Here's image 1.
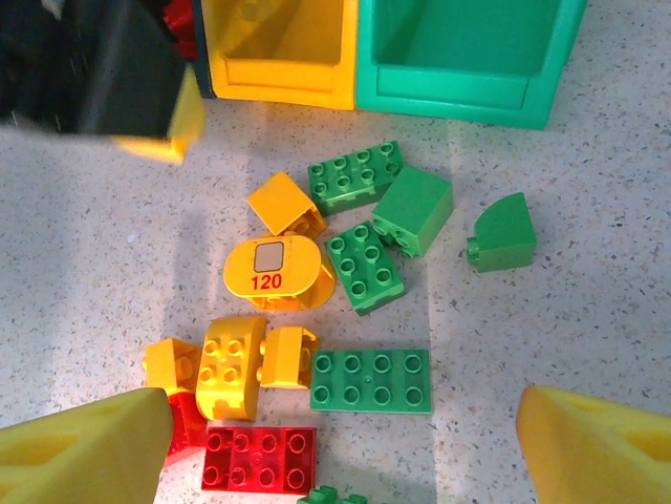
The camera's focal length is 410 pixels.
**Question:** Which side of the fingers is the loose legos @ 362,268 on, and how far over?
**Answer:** 1.3cm to the right

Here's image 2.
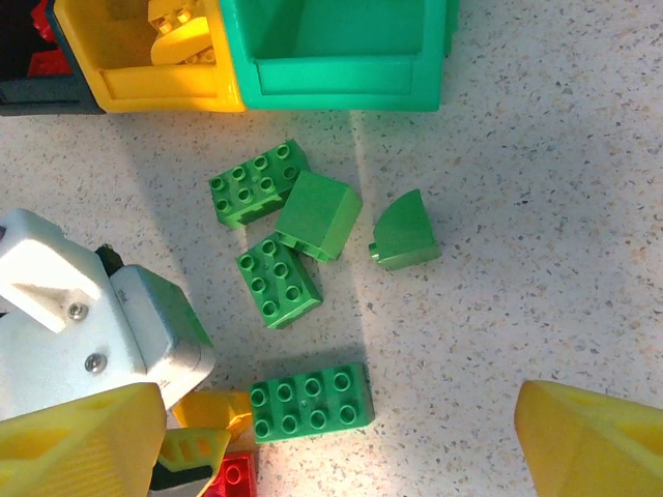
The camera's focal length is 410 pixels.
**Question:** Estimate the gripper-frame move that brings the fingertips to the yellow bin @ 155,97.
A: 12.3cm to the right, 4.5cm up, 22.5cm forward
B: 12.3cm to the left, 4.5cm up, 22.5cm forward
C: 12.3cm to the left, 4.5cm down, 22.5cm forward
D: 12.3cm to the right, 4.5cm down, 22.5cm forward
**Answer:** B

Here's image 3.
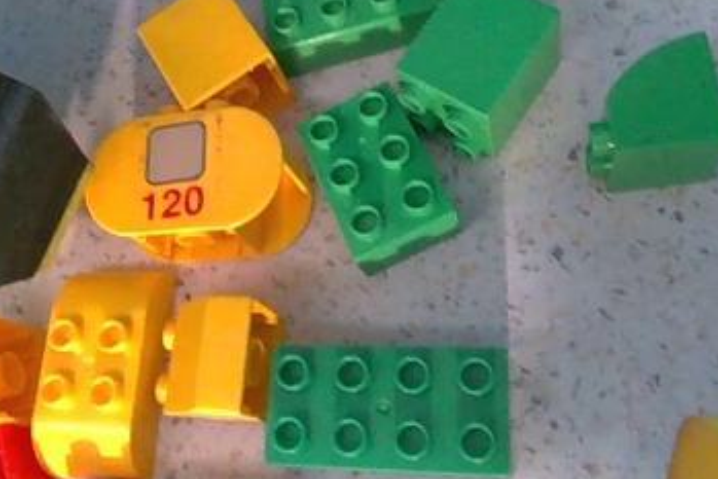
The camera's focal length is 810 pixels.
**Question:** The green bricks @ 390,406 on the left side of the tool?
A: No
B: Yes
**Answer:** A

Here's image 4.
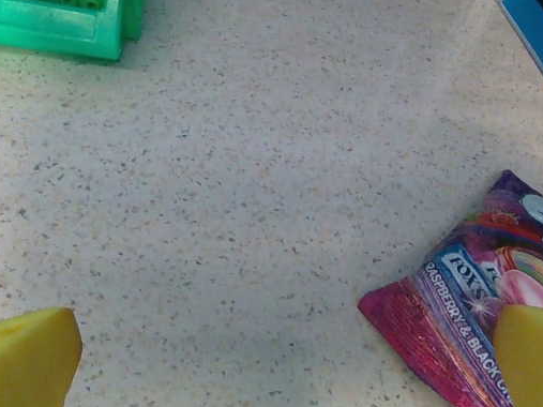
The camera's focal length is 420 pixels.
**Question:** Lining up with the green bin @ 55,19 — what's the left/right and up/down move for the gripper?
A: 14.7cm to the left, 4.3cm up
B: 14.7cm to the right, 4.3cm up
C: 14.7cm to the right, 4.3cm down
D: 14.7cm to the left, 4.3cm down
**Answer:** A

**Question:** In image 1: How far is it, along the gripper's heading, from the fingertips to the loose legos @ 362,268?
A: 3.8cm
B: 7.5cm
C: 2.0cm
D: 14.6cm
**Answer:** D

